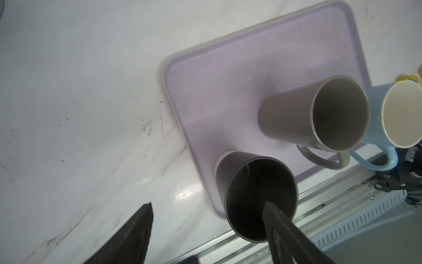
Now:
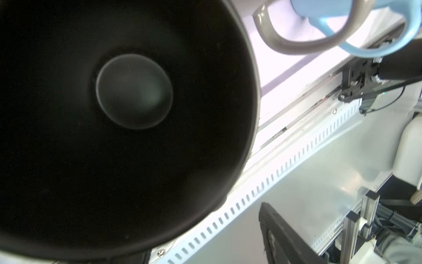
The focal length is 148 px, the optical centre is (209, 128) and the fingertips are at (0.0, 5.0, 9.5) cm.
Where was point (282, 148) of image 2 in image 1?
[322, 221]
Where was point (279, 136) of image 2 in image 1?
[318, 210]
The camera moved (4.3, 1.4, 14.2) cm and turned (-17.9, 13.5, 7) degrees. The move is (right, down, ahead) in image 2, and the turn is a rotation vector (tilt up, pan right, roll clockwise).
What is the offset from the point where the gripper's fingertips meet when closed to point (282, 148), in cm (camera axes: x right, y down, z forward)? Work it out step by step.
Same point in image 1: (322, 221)
Lens distortion: small, but non-square pixels can throw off triangulation
Estimated depth ≈ 24.4 cm
Right of the camera ≈ 12.2 cm
Down from the camera ≈ 3.0 cm
From the fingertips = (right, down, depth) − fingertips = (12.2, 3.0, 24.4) − (0.0, 5.0, 9.5) = (12.2, -2.0, 14.9) cm
Would the fingertips close on that exact spot? no
